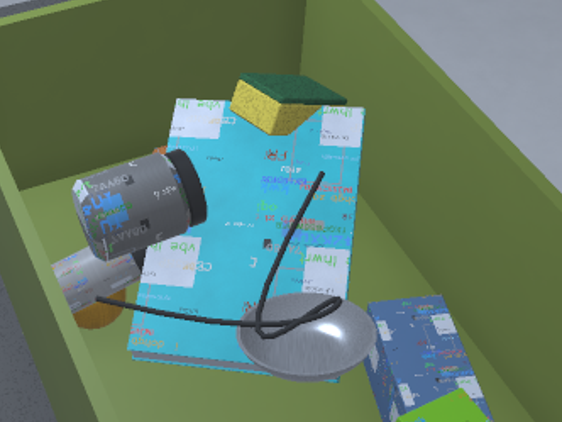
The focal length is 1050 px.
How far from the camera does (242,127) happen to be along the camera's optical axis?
93.7cm

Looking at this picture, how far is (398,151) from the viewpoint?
1.043m

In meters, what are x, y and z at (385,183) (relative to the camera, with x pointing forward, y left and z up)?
(1.088, -0.103, 0.028)

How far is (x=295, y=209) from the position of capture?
894 millimetres

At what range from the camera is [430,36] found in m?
2.579

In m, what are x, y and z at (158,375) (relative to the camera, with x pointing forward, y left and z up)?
(0.966, 0.113, -0.151)

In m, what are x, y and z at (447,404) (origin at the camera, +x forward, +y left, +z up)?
(0.807, -0.122, -0.143)

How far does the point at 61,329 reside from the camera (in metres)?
0.725

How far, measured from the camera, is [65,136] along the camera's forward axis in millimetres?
1100

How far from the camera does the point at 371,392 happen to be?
3.185 ft

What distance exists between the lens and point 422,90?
969mm

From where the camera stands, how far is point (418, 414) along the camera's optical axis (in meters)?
0.795
